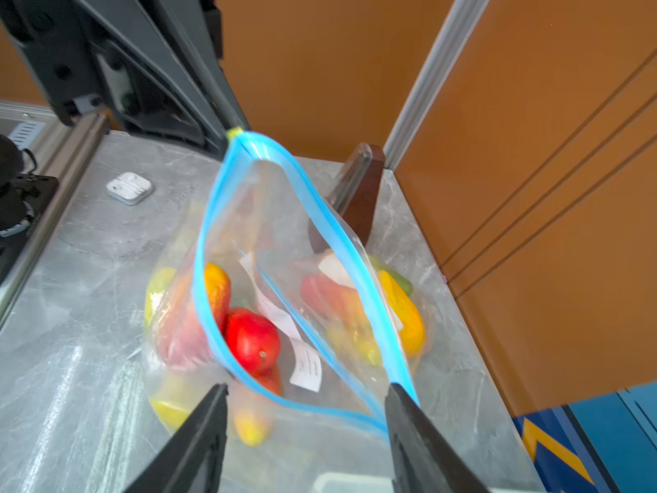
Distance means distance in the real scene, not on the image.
**Any idea how far pixel x=200, y=445 is from pixel x=274, y=111? Round it.**
28 inches.

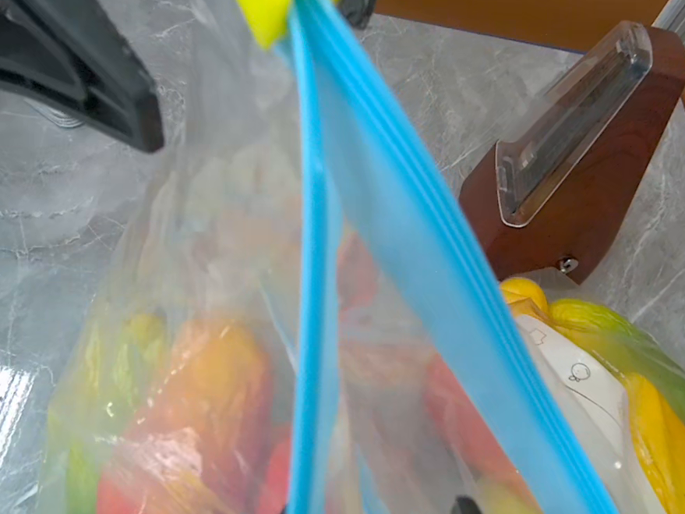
**Any idea how far pixel x=34, y=370 is from pixel x=653, y=417? Round it.**
15 inches.

